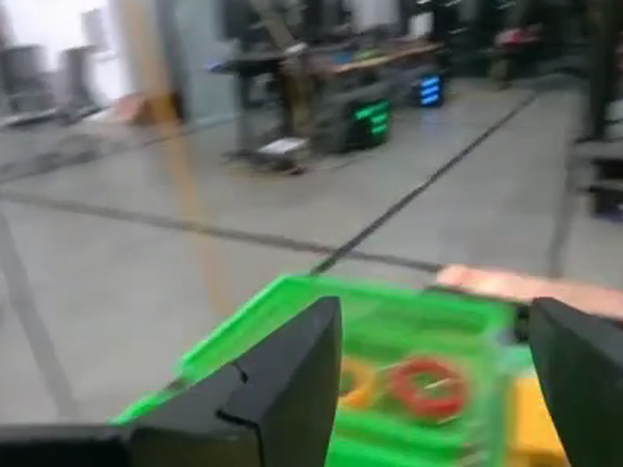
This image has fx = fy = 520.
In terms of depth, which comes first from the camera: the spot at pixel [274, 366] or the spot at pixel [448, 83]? spot at pixel [274, 366]
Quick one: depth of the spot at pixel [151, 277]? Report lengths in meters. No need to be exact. 2.8
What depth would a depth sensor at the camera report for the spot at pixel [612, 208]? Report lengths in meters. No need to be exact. 2.9
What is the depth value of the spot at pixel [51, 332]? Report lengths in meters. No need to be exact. 2.4
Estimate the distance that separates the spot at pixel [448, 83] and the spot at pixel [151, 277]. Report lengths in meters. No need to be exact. 4.6
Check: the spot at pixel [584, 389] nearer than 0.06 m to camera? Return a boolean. False
